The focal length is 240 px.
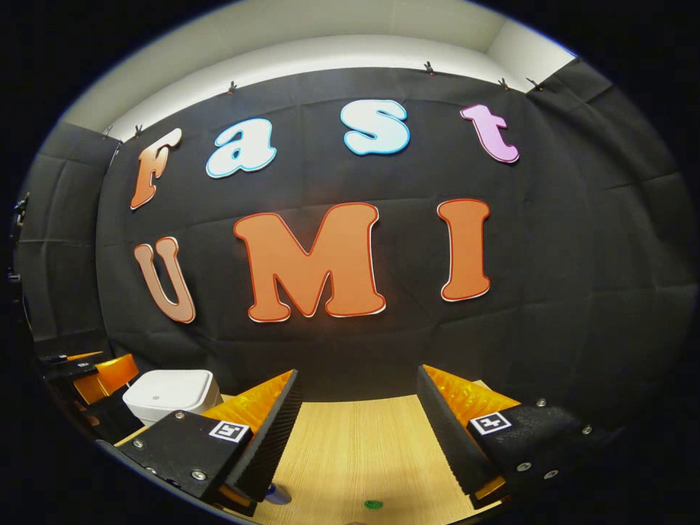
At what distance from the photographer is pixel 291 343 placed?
1.732ft

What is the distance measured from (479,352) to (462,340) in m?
0.085

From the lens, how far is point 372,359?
1.740ft

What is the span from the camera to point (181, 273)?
0.512m

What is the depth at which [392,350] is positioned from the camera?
1.730 ft

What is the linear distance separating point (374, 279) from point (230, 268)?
1.134ft

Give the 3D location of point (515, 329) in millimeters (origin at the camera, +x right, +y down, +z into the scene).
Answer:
(482, 217, 527)

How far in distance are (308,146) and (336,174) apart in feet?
0.404

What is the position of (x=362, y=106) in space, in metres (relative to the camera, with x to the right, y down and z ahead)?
(0.034, -0.498, 0.520)

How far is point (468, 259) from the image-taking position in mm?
511

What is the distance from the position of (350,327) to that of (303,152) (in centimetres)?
49.8

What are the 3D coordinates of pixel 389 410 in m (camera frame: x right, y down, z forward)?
(0.106, 0.450, 0.506)

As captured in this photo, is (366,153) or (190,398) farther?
(366,153)

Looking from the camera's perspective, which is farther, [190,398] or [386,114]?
[386,114]

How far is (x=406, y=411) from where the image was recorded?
487 millimetres

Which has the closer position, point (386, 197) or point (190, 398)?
point (190, 398)

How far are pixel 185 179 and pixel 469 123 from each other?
874 mm

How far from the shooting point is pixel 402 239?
507 mm

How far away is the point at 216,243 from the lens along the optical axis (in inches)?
20.35

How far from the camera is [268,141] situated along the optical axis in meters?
0.527

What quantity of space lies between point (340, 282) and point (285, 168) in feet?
1.123
